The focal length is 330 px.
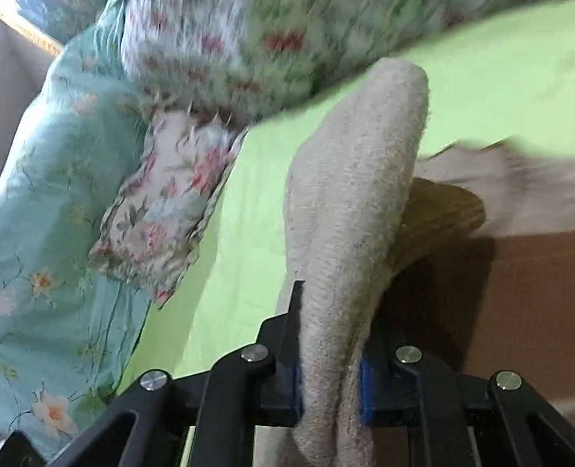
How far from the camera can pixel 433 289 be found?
0.591 ft

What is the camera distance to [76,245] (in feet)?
2.05

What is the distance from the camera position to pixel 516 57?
0.19 meters

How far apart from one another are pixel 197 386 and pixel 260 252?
347 mm

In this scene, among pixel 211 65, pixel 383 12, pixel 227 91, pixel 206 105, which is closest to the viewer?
pixel 383 12

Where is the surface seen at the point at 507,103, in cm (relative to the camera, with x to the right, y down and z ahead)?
(15.8, -9.3, 19.0)

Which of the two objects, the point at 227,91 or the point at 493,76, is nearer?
the point at 493,76

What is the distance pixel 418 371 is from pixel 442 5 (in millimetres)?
316

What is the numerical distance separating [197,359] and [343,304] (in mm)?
442

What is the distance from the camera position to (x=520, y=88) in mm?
182

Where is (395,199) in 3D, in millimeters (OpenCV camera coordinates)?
(27, -8, 80)

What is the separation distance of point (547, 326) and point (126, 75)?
83.3cm

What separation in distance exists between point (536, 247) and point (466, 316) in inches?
2.13

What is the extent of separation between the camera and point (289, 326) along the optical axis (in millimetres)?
92

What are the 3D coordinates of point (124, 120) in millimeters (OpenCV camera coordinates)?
(-371, -240, 649)

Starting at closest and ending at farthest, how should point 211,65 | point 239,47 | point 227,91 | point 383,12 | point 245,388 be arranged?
point 245,388
point 383,12
point 239,47
point 211,65
point 227,91

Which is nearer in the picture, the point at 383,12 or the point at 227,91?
the point at 383,12

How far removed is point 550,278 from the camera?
127mm

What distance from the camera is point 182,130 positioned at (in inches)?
24.93

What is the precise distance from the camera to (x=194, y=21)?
37.4 cm

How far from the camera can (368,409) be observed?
2.65 inches

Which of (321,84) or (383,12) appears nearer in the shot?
(383,12)

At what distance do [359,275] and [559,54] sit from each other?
234 millimetres
